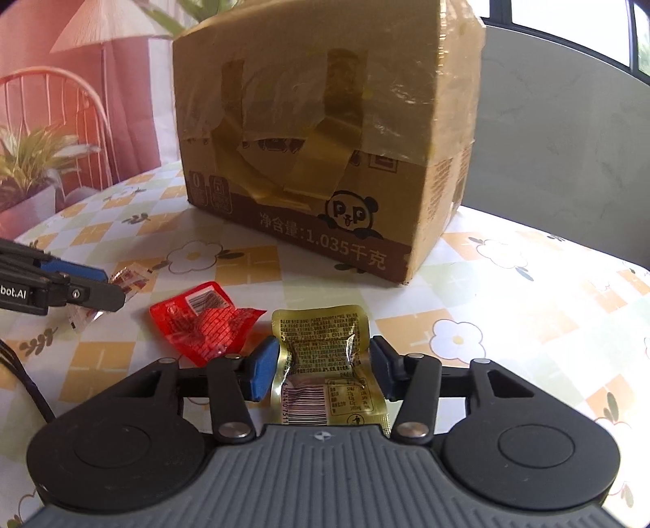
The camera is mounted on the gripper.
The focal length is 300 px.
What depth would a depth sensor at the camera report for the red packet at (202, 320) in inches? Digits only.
7.0
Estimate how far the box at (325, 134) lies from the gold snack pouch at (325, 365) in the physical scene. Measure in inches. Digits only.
5.4
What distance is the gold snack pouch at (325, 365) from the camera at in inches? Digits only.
5.4
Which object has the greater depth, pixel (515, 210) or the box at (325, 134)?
pixel (515, 210)
